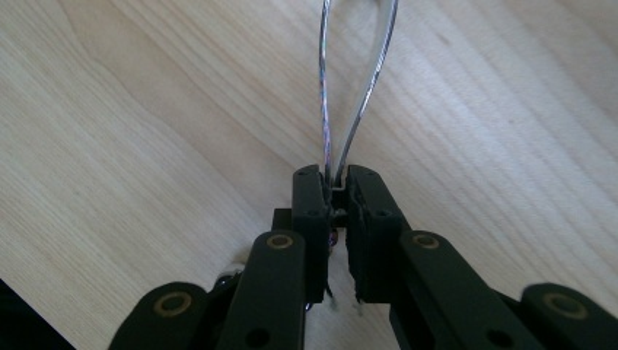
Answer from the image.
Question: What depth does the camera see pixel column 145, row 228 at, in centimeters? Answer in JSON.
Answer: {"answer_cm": 13.5}

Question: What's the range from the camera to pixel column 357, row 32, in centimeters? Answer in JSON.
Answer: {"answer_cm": 11.1}

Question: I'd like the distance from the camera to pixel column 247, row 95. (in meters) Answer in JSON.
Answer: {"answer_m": 0.120}

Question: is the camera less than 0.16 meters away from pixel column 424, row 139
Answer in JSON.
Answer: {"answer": true}

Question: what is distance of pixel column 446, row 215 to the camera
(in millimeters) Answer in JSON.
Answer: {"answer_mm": 117}

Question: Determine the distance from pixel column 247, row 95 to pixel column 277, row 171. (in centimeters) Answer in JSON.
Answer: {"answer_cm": 3.1}

